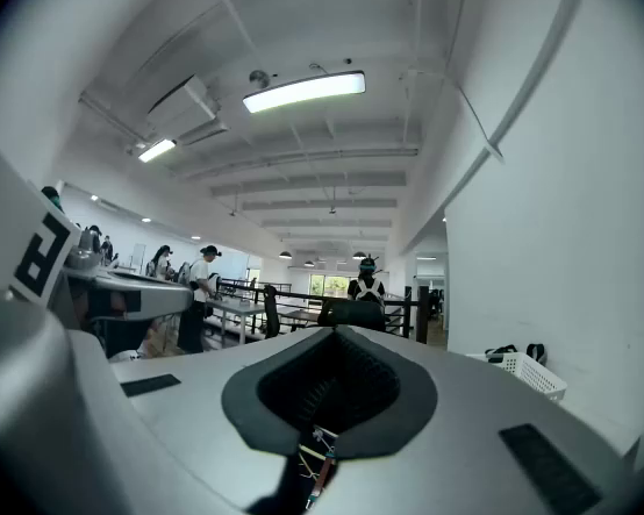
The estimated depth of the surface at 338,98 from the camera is 1.78 m.
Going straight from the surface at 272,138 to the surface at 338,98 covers 1.45 m.
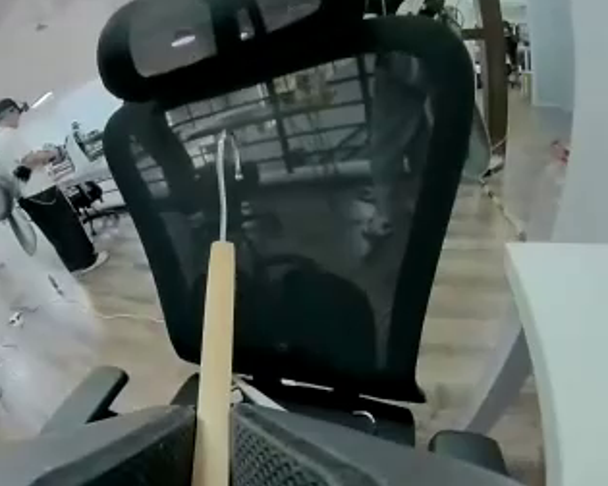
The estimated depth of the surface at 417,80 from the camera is 0.30 m.
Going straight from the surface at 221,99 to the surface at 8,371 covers 2.21 m.
